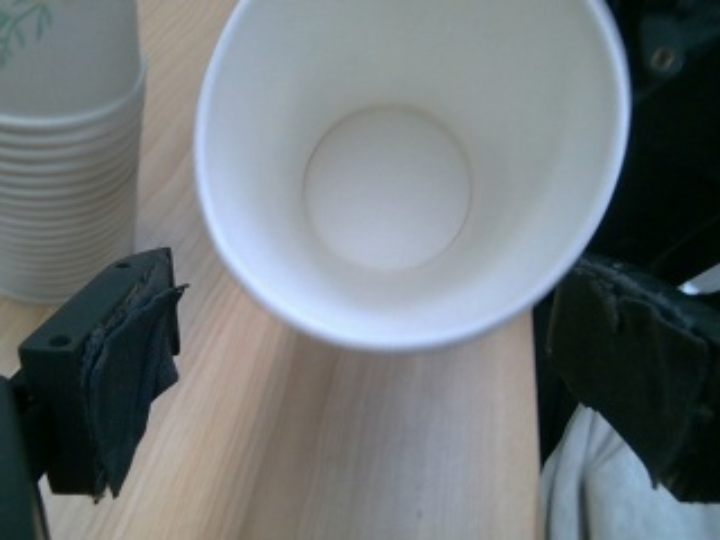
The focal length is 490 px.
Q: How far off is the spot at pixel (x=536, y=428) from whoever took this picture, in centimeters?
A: 26.8 cm
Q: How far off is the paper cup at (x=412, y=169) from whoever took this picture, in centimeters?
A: 13.4 cm
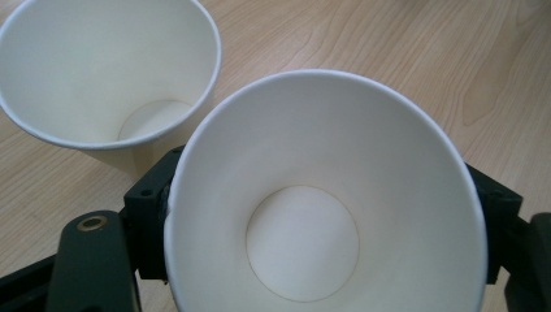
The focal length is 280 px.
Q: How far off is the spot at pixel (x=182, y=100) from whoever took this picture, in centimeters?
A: 17.1 cm
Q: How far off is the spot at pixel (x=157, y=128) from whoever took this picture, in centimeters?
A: 16.5 cm
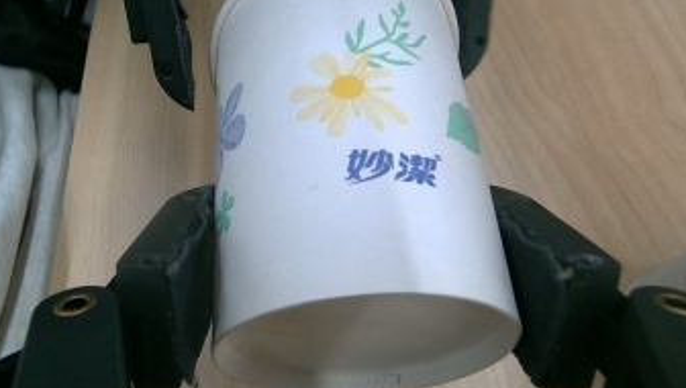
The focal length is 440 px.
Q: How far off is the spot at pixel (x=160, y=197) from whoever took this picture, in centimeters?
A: 21.0 cm
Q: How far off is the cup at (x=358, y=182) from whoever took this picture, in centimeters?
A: 7.1 cm
